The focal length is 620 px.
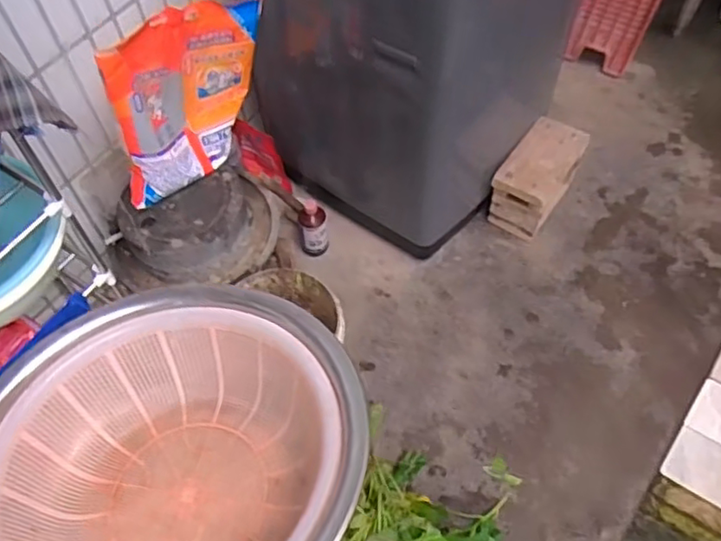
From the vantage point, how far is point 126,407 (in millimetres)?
643

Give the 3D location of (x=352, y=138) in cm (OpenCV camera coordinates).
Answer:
(-2.2, -28.5, 138.0)

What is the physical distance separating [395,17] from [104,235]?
2.591 feet

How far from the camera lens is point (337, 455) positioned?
50.6 centimetres

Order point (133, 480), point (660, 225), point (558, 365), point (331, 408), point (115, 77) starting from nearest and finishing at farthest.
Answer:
1. point (331, 408)
2. point (133, 480)
3. point (115, 77)
4. point (558, 365)
5. point (660, 225)

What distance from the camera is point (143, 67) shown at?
1.130 meters

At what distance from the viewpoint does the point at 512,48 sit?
137.6 centimetres

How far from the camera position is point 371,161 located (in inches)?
54.41

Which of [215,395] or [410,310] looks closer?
[215,395]

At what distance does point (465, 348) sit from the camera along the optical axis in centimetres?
141.6

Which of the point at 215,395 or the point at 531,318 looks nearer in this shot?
the point at 215,395

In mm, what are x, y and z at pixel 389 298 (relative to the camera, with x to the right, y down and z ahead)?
(62, 68, 1470)

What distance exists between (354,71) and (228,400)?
76.7 centimetres

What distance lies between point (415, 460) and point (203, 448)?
2.382 feet

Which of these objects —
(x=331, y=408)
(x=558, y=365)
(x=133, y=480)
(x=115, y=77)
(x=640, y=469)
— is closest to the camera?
(x=331, y=408)

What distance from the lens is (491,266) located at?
151.7cm

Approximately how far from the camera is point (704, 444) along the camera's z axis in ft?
4.180

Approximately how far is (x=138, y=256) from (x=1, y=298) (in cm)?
41.6

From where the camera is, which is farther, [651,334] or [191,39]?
[651,334]

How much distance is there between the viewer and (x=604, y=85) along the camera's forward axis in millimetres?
1794

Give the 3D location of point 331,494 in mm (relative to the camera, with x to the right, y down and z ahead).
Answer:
(-24, 179, 482)

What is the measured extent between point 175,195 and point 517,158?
77.4cm

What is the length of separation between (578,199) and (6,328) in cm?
130.4
